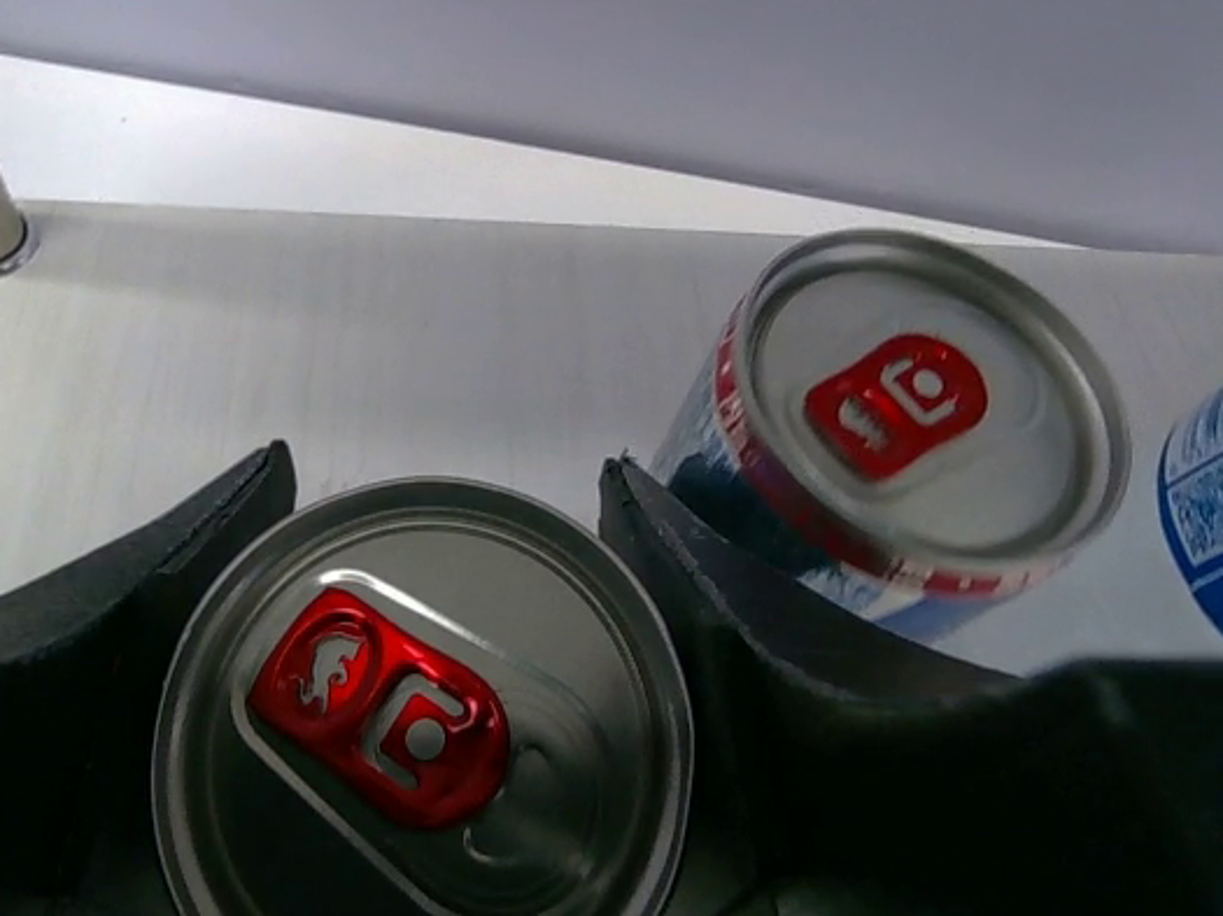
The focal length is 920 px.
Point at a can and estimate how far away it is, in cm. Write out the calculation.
Position in the image: (900, 430)
Edge pixels: (730, 320), (1084, 540)
Size in the image = √((1084 − 730)² + (540 − 320)²) = 417 px
Physical size ≈ 5.0 cm
Depth = focal length × physical size / size in the image = 920 × 5.0 / 417 = 11.0 cm
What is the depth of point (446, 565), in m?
0.098
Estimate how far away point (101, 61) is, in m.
0.415
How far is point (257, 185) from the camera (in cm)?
38.5
